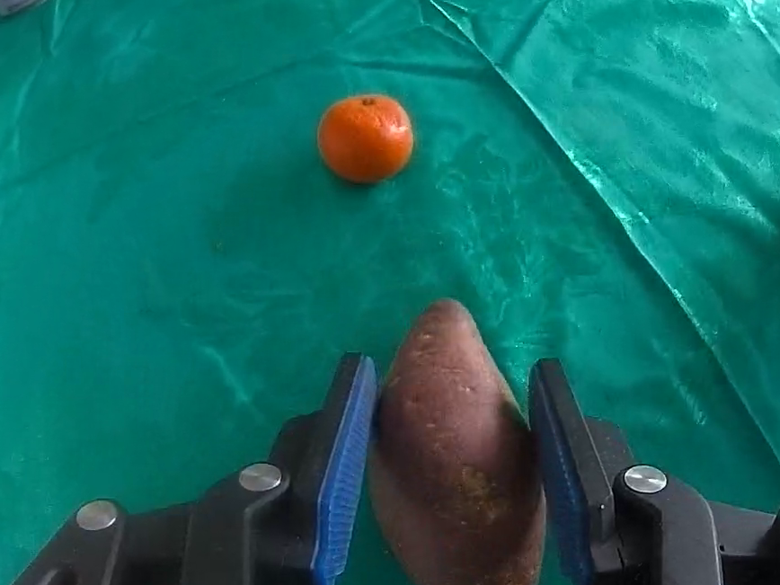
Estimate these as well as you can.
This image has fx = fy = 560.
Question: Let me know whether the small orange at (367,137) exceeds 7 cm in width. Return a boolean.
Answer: false

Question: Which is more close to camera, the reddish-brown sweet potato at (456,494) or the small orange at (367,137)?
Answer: Of the reddish-brown sweet potato at (456,494) and the small orange at (367,137), the one in front from the camera's view is the reddish-brown sweet potato.

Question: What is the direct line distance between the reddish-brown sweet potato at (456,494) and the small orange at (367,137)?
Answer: distance from the reddish-brown sweet potato at (456,494) to the small orange at (367,137) is roughly 12.3 cm

